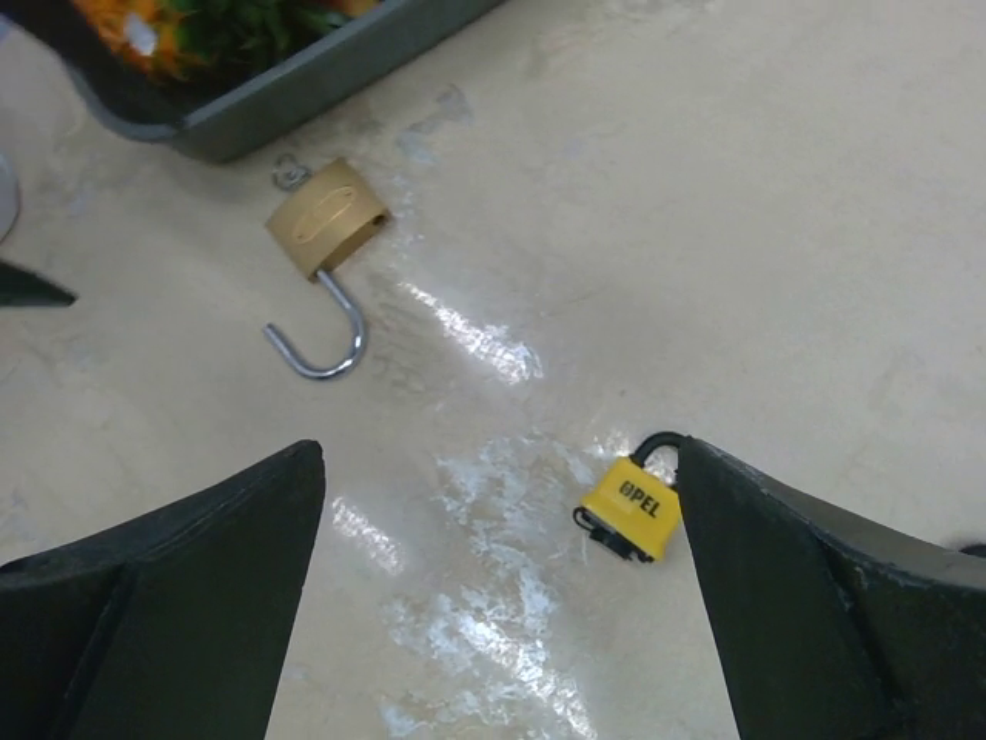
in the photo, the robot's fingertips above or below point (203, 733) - above
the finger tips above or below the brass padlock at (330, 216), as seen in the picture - below
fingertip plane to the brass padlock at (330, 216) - 23 cm
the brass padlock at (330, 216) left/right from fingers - left 11 cm
